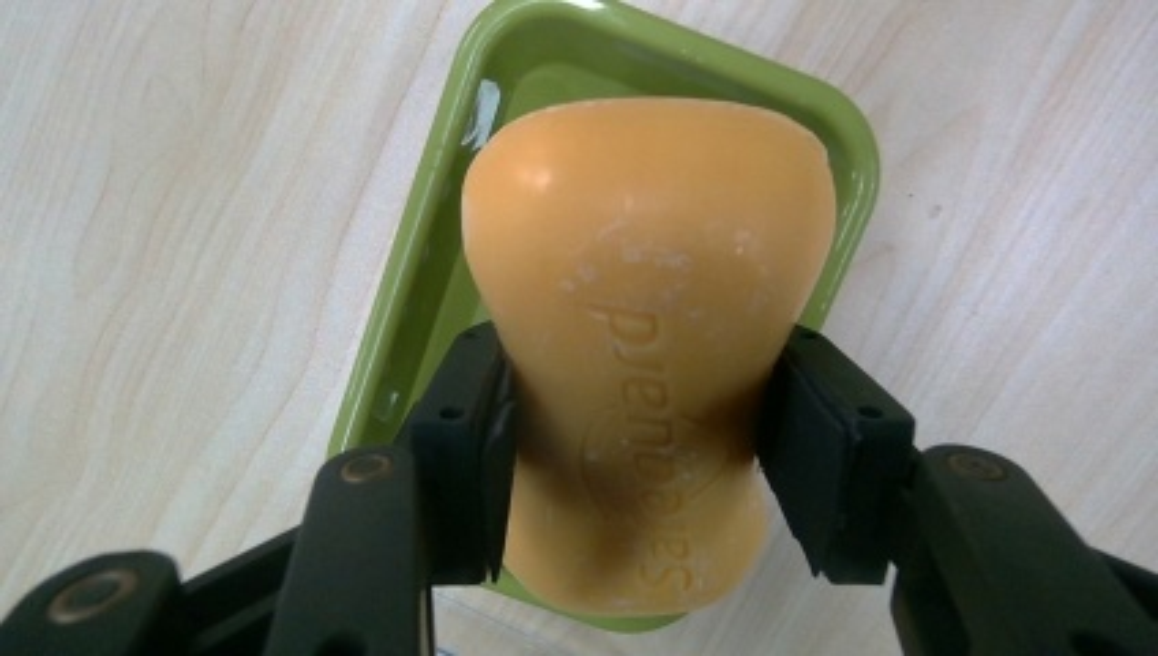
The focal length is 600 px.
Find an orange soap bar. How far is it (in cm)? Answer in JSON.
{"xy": [648, 203], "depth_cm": 6.6}
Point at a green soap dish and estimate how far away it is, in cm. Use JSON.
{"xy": [547, 50], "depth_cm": 12.8}
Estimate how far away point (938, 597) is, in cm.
6.4
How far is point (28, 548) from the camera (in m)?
0.176
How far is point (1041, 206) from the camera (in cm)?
15.6
